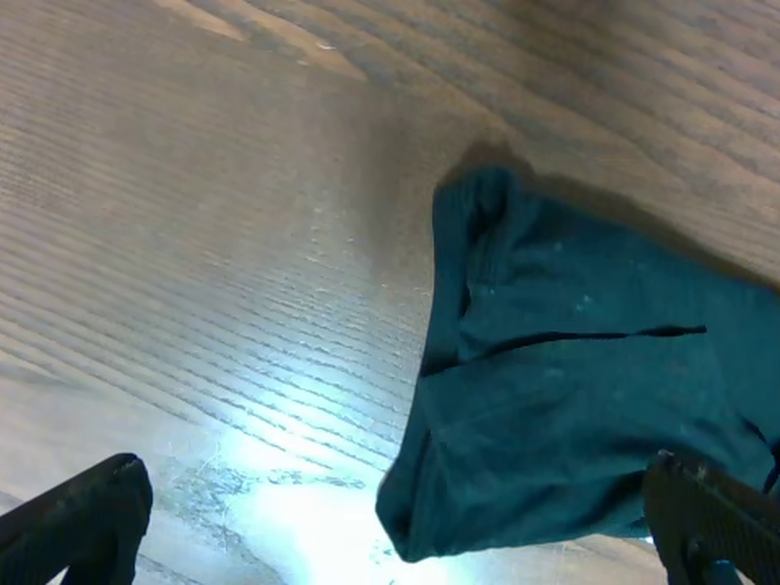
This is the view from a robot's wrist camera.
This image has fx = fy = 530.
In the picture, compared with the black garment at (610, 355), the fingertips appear lower.
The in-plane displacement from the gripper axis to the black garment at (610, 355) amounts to 0.099 m to the right and 0.063 m down.
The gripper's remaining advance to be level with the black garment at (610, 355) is 0.139 m.
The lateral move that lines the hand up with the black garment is 0.099 m to the right.
